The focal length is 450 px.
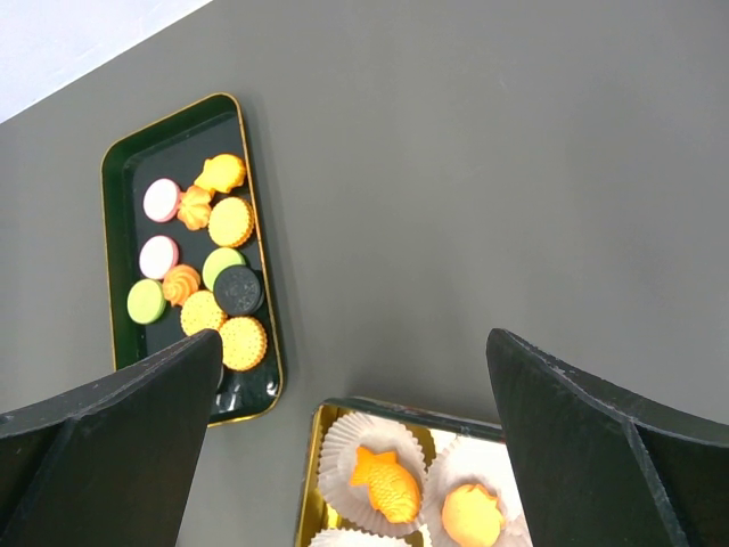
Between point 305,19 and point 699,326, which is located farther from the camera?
point 305,19

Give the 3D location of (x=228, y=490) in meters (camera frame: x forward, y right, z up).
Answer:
(0.391, -0.120, -0.188)

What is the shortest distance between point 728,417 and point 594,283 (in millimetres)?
113

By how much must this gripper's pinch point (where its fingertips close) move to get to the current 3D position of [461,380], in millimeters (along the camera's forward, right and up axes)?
(188, 77, -57)

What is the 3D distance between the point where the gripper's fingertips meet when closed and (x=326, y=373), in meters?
0.237

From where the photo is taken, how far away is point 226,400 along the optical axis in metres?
0.402

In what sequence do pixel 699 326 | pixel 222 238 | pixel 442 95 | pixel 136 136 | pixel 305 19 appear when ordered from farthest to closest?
pixel 136 136
pixel 305 19
pixel 222 238
pixel 442 95
pixel 699 326

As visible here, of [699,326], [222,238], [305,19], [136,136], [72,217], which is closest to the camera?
[699,326]

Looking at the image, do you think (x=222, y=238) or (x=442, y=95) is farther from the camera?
(x=222, y=238)

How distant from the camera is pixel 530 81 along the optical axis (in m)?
0.355

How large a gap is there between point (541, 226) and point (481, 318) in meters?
0.083

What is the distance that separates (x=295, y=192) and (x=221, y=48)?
0.661ft

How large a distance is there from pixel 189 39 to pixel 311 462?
46.7cm

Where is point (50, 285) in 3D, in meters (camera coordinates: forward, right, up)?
(0.514, -0.365, -0.010)

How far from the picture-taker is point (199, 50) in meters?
0.490

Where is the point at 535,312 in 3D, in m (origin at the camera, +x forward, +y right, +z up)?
(0.326, 0.126, -0.026)

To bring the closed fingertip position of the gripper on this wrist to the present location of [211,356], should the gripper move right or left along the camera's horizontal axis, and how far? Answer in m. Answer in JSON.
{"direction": "left", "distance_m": 0.044}

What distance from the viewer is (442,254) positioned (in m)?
0.358

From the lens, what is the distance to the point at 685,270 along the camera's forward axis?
298mm

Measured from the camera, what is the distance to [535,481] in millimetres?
109

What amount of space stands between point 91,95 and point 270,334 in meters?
0.399

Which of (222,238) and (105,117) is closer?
(222,238)

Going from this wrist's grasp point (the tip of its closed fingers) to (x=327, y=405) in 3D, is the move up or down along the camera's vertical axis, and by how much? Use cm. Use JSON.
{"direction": "down", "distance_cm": 7.3}

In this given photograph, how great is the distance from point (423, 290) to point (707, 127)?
22.9cm

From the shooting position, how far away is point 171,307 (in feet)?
1.449

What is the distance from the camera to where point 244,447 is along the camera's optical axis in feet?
1.287

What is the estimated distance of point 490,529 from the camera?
0.296 metres
